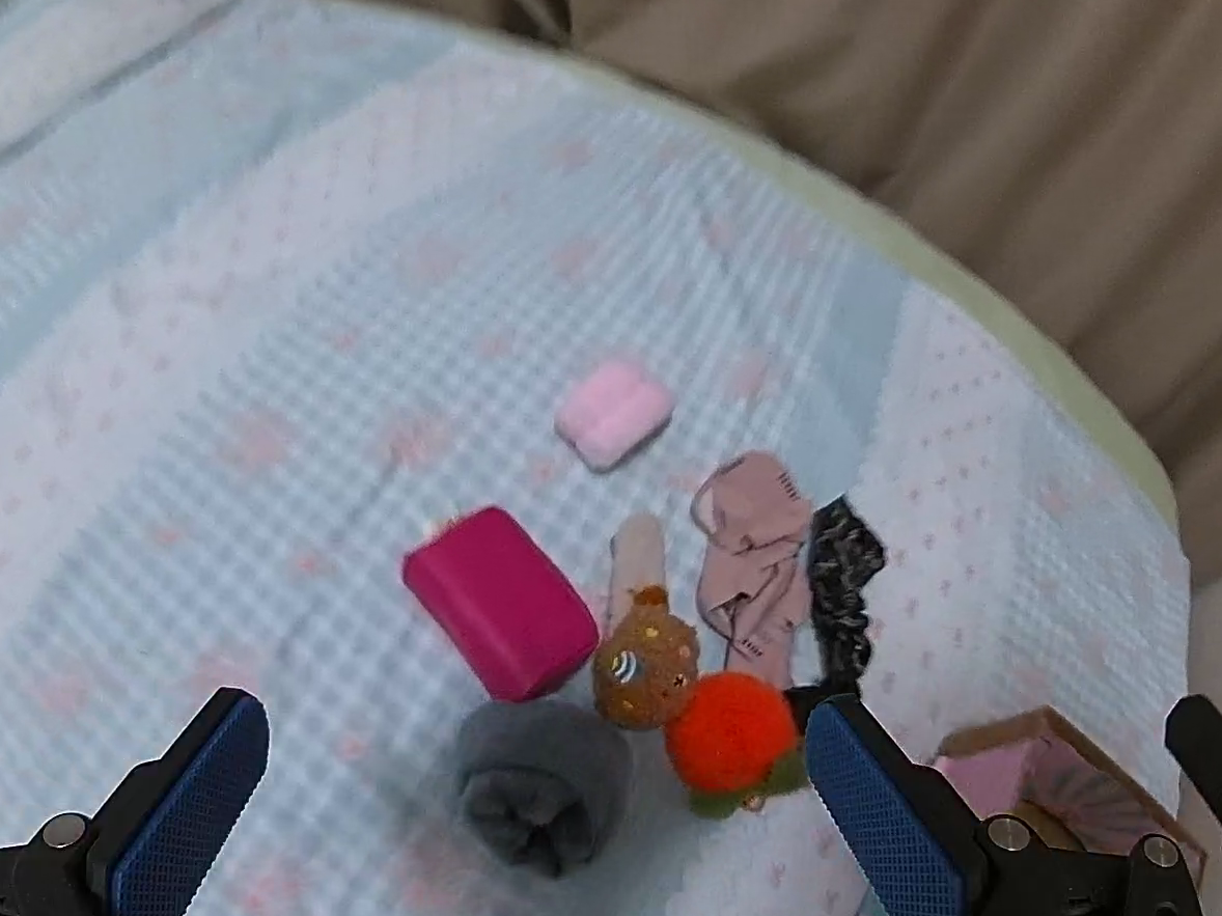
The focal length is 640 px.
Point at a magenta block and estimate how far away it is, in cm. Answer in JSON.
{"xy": [504, 602], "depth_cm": 31.4}
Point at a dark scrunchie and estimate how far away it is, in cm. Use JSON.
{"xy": [841, 581], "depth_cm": 38.5}
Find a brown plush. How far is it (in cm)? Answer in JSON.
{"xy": [644, 674], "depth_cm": 31.9}
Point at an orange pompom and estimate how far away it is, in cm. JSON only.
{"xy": [732, 737], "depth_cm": 30.5}
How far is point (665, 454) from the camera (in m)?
0.419
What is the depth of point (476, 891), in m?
0.281
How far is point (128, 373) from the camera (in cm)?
39.1
